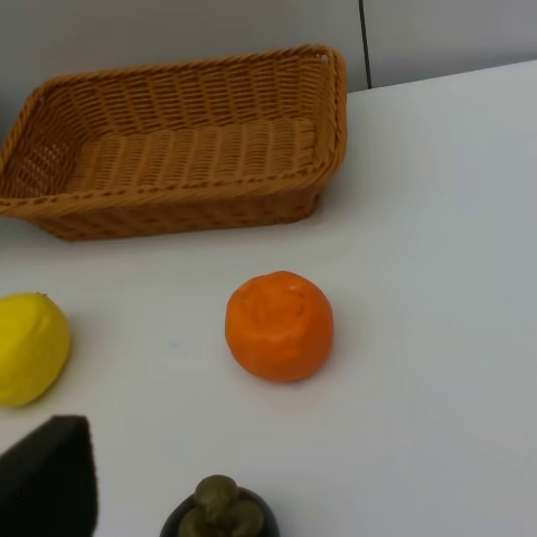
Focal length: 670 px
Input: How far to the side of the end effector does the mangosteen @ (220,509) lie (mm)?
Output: left: 47 millimetres
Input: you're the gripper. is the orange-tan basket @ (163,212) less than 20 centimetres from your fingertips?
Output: nope
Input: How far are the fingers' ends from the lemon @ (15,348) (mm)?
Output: ~372 millimetres
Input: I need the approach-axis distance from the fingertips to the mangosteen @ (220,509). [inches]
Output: ~6.6 inches
